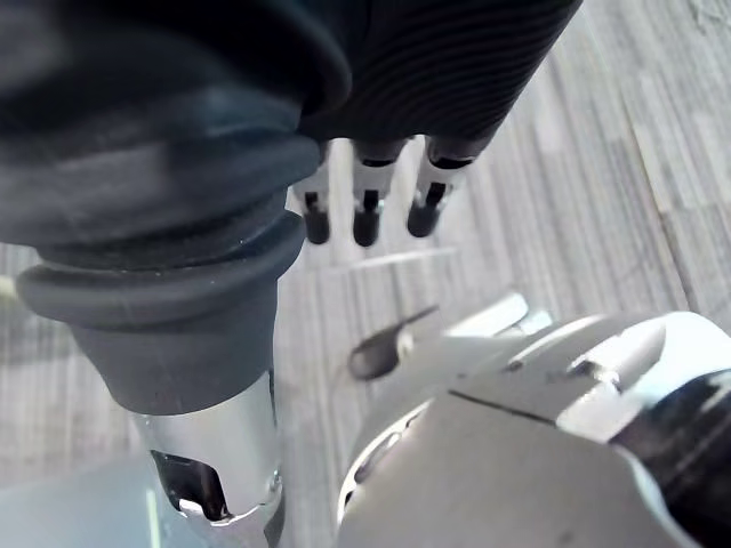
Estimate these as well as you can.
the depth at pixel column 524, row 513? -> Roughly 8.9cm.
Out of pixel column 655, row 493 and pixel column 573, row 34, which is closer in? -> Pixel column 655, row 493 is in front.
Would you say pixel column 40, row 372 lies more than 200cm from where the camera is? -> No
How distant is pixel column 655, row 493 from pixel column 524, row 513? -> roughly 3.0cm
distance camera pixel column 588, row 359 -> The camera is 12.8cm from pixel column 588, row 359.
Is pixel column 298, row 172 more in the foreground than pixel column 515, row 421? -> Yes
